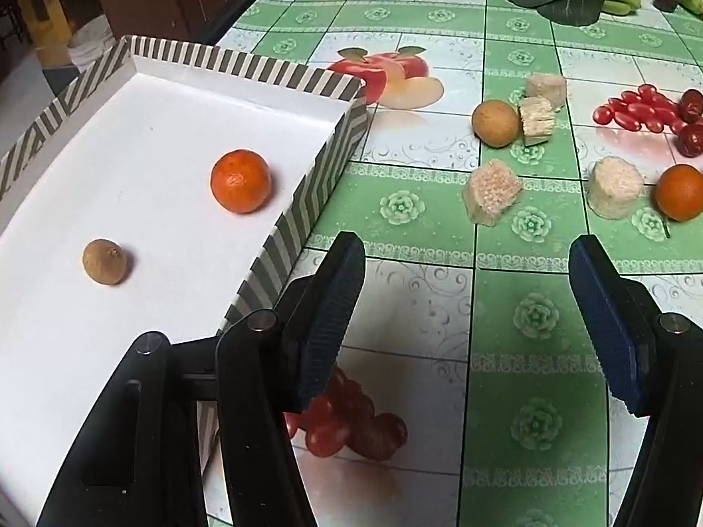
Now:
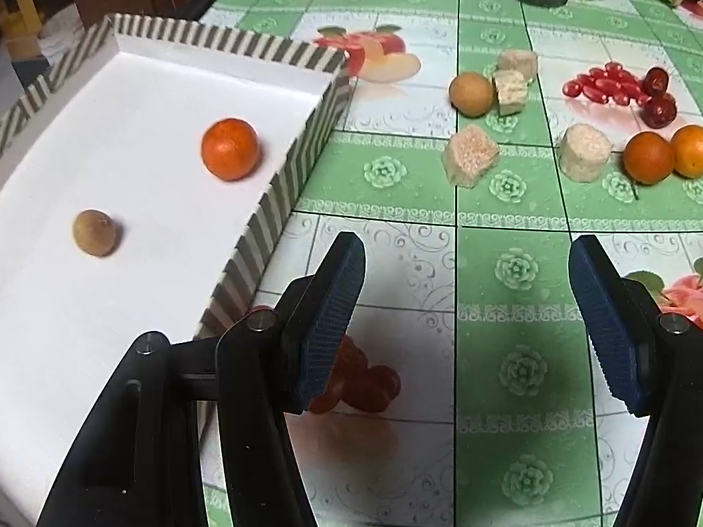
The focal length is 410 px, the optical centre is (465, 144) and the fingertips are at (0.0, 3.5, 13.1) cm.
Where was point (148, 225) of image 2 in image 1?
[158, 256]
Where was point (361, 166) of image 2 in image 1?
[377, 201]
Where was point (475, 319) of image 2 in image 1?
[489, 369]
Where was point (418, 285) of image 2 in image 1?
[431, 332]
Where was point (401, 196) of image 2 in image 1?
[417, 234]
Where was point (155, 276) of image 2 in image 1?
[163, 309]
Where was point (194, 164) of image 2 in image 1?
[204, 195]
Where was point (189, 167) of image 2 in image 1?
[199, 198]
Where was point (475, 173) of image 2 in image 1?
[496, 212]
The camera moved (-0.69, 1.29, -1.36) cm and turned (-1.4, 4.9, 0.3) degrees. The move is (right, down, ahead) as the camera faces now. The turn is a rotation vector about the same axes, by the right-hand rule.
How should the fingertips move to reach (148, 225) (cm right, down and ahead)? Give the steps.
Match in image 1: (158, 256)
Lens distortion: large, but it has little effect on this depth
Corrected for the turn = (158, 256) rotated by (1.4, -4.9, -0.3) degrees = (102, 255)
Parallax in x = 102 - 148 = -46 px
Pixels from centre = 102 - 465 = -363 px
Depth = (focal length * move right - pixels from centre * move ahead) / parallax = (410 * (-0.69) - (-363) * (-1.36)) / (-46) = (-282.9 - 493.68) / (-46) = -776.58 / (-46) = 16.9 cm
Right of the camera ≈ -17.1 cm
Down from the camera ≈ 4.4 cm
Offset = (right, down, depth) - fingertips = (-17.1, 4.4, 16.9) - (0.0, 3.5, 13.1) = (-17.1, 0.9, 3.8) cm
Between the fingers? no
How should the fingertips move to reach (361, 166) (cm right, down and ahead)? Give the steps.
Match in image 1: (377, 201)
Lens distortion: small
Corrected for the turn = (377, 201) rotated by (1.4, -4.9, -0.3) degrees = (340, 193)
Parallax in y = 193 - 166 = 27 px
Pixels from centre = 193 - 144 = 49 px
Depth = (focal length * move down - pixels from centre * move ahead) / parallax = (410 * 1.29 - 49 * (-1.36)) / 27 = (528.9 - (-66.64)) / 27 = 595.54 / 27 = 22.1 cm
Right of the camera ≈ -5.8 cm
Down from the camera ≈ 1.2 cm
Offset = (right, down, depth) - fingertips = (-5.8, 1.2, 22.1) - (0.0, 3.5, 13.1) = (-5.8, -2.3, 9.0) cm
Between the fingers? no
